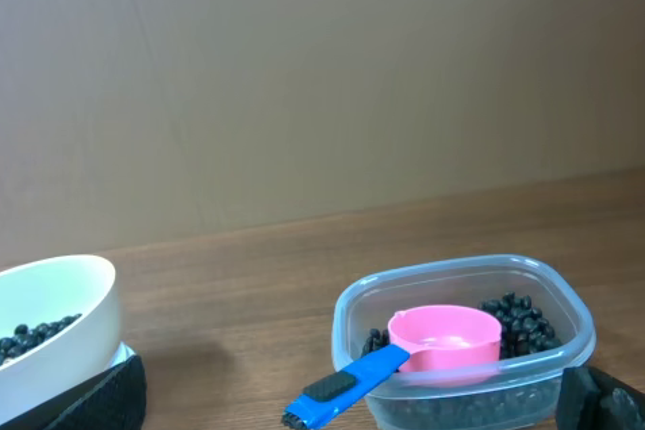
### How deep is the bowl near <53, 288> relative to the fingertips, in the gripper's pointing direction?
Approx. 0.259 meters

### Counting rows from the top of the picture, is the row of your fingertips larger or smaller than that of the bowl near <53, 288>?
Larger

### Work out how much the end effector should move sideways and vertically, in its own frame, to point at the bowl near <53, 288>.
Left by 0.277 meters; down by 0.144 meters

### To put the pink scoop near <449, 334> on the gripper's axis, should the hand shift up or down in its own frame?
Down

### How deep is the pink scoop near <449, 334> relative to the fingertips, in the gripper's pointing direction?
Approx. 0.182 meters

